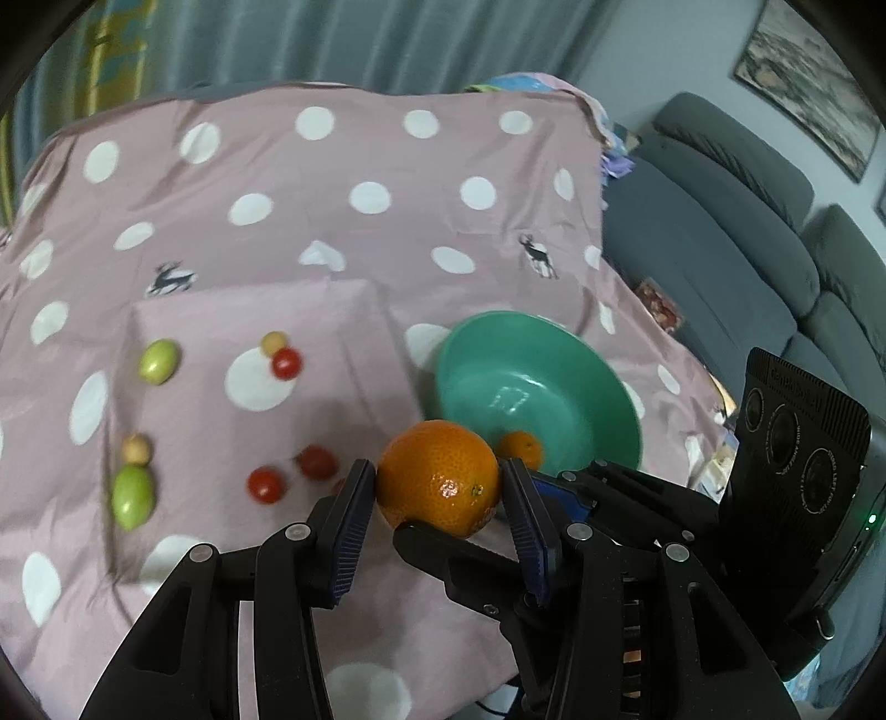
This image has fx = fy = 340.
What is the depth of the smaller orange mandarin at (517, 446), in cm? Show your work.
True size ≈ 4.2 cm
Opposite edges: (501, 439), (544, 457)
Apparent size = √((544 - 501)² + (457 - 439)²) = 47 px
Depth = focal length · true size / apparent size = 340 · 4.2 / 47 = 30.4 cm
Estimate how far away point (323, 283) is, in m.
0.345
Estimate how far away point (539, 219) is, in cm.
59.7
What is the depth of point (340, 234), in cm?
45.5
